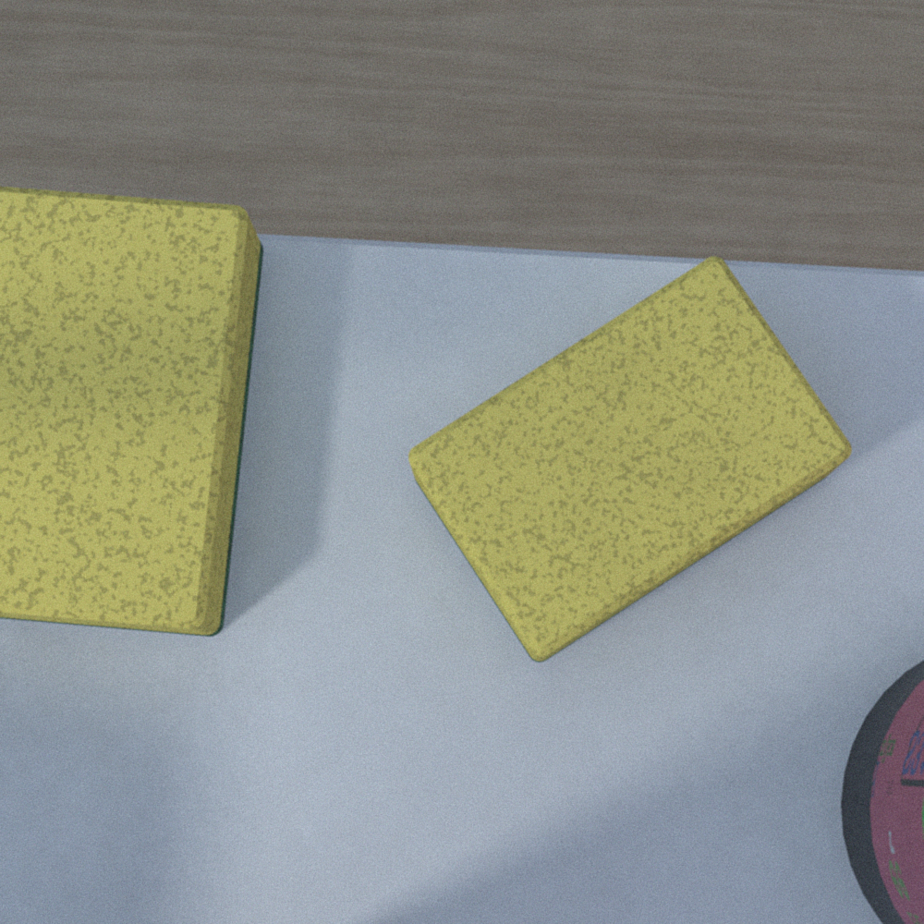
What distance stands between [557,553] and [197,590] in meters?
0.09

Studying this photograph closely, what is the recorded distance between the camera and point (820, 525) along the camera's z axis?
0.49m

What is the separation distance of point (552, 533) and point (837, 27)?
83.1cm

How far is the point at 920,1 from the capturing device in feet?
3.97

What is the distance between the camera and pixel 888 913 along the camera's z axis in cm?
45.7

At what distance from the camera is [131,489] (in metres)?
0.47

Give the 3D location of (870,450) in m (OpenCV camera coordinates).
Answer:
(0.105, -0.003, 0.497)

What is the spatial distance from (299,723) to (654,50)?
80.5 cm

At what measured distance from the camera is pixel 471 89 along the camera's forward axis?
120.8cm

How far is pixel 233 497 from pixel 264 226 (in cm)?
72.3

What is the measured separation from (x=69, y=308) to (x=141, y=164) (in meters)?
0.75

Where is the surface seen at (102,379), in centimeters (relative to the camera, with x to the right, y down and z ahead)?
(-8.8, -2.0, 47.0)

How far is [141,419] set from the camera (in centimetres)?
46.8

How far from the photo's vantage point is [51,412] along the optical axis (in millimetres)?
469

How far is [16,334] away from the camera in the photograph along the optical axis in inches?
18.59

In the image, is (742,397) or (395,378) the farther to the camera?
(395,378)

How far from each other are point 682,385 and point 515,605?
0.07m

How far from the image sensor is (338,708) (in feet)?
1.61

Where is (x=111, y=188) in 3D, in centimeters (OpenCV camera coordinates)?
(-21.9, -17.0, 120.3)
